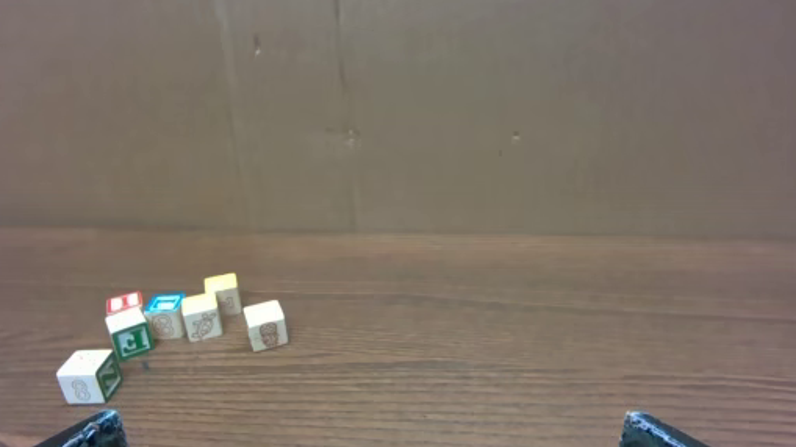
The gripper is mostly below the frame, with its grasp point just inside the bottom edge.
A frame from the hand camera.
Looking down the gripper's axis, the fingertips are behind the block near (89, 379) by 23 cm.
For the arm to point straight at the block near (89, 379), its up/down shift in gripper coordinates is 17 cm down.
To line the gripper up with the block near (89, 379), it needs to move 21 cm left.
